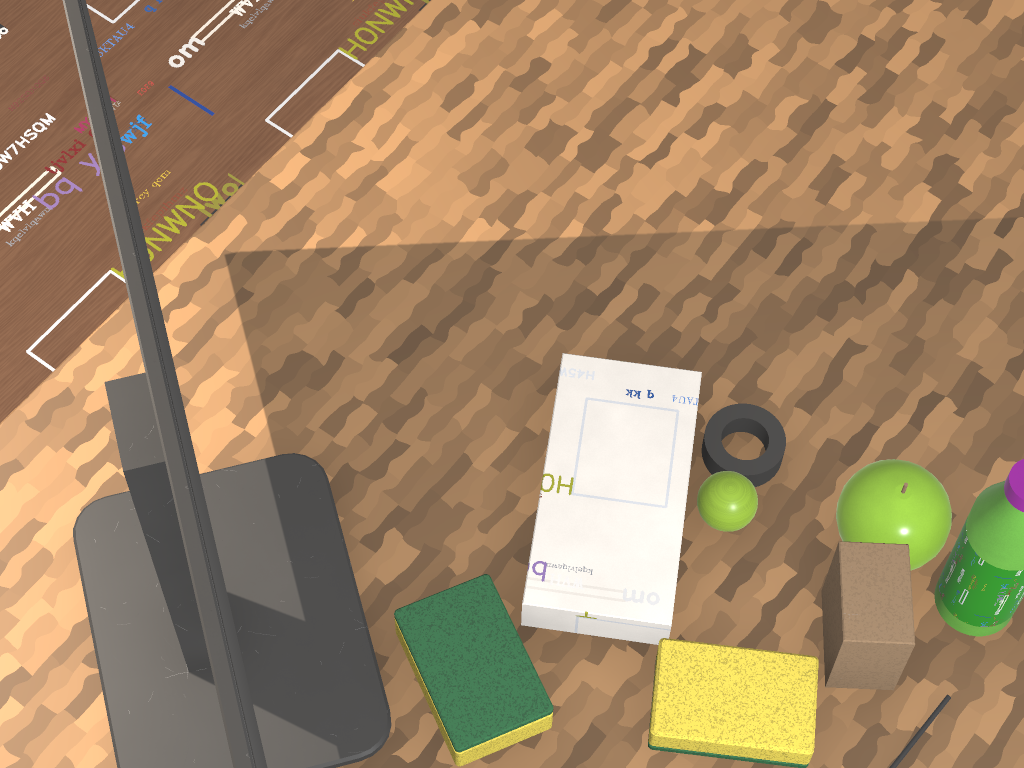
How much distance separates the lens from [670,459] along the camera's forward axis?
132.0cm

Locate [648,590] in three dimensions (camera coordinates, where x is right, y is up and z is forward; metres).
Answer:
(0.086, -0.130, 1.273)

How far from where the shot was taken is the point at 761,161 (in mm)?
1486

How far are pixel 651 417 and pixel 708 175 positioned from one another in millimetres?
232

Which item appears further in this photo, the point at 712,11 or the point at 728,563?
the point at 712,11

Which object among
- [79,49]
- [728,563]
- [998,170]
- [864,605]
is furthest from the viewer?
[998,170]

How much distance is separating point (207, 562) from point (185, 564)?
317mm

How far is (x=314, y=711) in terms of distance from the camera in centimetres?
125.5

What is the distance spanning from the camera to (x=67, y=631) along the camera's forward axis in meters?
1.291

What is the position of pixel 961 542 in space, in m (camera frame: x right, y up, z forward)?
(0.275, -0.097, 1.237)

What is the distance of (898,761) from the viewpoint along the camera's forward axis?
4.104ft

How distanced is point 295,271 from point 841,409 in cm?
39.4

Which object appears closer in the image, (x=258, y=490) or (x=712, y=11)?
(x=258, y=490)

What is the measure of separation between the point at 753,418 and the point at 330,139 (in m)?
0.384

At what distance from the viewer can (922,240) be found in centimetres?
145.2

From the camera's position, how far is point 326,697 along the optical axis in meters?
1.260

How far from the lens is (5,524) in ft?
4.359

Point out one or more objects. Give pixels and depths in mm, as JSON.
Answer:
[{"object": "sponge", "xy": [473, 669], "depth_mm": 1247}]
